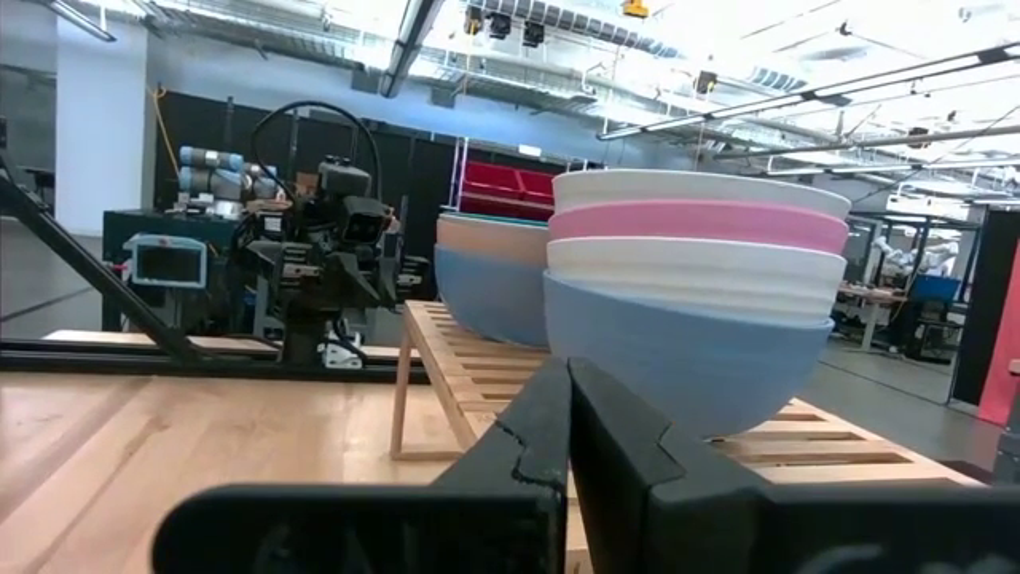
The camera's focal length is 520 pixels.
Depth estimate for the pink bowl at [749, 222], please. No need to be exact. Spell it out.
Twenty centimetres.

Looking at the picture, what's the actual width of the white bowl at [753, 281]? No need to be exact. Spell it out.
Three centimetres.

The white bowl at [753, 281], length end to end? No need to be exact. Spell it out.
Thirteen centimetres.

